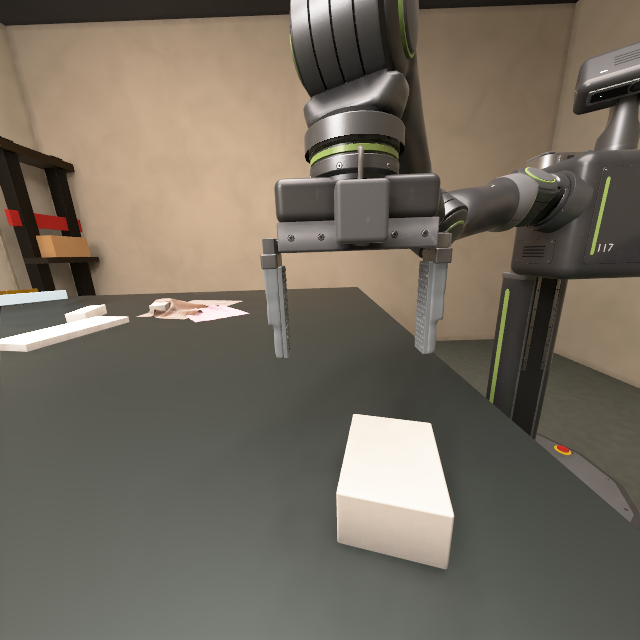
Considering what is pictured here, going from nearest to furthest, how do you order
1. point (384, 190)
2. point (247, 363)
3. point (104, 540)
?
point (384, 190), point (104, 540), point (247, 363)

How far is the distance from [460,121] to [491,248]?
1238mm

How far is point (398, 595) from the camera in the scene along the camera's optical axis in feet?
0.56

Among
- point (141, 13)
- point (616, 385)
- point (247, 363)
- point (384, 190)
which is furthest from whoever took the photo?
point (141, 13)

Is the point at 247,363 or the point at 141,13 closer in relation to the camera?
the point at 247,363

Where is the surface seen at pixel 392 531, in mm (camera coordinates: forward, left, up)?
(185, -52, -152)

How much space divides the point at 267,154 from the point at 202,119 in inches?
25.87

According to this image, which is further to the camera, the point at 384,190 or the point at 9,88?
the point at 9,88

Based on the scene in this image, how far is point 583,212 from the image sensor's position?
55.1cm

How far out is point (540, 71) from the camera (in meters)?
2.31

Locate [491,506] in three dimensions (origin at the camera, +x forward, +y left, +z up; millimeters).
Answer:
(227, -151, -164)

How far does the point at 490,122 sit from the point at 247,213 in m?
2.46

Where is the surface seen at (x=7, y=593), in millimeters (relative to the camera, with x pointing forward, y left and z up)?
(178, 216, -189)

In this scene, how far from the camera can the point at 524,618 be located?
0.16 meters

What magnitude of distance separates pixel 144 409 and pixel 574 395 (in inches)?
97.67

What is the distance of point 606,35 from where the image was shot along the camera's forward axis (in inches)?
77.50

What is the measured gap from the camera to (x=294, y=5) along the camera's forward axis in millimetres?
150

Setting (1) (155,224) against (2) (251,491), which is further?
(1) (155,224)

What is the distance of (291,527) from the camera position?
0.704ft

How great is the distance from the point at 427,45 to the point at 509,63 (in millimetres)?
755

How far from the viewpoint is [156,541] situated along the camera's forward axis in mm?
207

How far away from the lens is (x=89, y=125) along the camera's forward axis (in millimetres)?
2405

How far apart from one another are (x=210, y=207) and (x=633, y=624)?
9.990 feet
